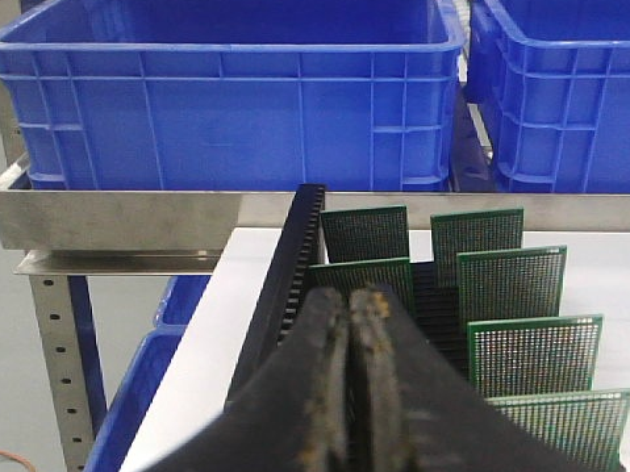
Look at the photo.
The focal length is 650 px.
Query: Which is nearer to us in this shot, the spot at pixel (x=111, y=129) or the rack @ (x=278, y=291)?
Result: The rack @ (x=278, y=291), it seems.
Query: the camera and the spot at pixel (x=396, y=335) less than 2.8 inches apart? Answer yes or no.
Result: no
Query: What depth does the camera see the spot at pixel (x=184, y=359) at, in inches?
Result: It's about 17.9 inches away.
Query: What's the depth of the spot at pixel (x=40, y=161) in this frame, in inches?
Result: I'd say 24.1 inches.
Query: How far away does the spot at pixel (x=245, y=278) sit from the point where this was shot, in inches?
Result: Around 21.5 inches.
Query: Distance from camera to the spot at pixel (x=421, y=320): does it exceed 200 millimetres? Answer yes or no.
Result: yes
